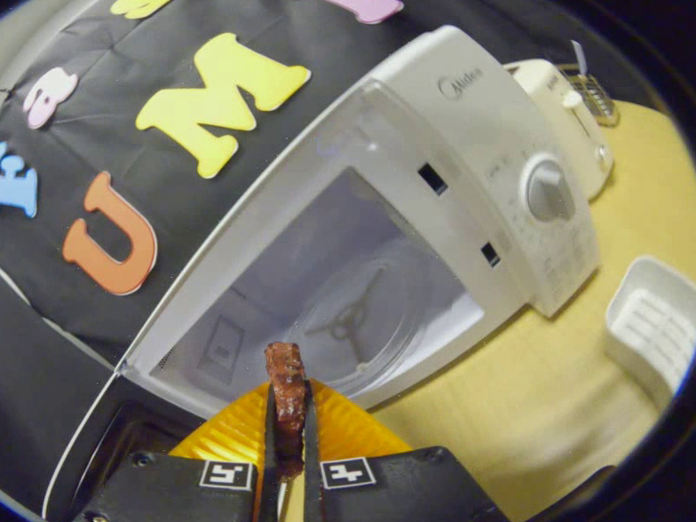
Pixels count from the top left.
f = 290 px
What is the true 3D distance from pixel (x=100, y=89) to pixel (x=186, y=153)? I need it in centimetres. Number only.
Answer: 38.9
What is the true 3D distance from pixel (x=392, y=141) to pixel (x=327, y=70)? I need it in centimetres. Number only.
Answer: 54.6
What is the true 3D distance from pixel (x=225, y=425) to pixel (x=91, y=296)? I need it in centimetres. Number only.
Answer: 87.4
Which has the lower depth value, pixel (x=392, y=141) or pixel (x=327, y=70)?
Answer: pixel (x=392, y=141)
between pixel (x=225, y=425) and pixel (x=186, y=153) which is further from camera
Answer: pixel (x=186, y=153)
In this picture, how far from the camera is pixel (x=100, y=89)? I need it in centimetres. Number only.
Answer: 38.3
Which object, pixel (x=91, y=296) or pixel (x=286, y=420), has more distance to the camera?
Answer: pixel (x=91, y=296)
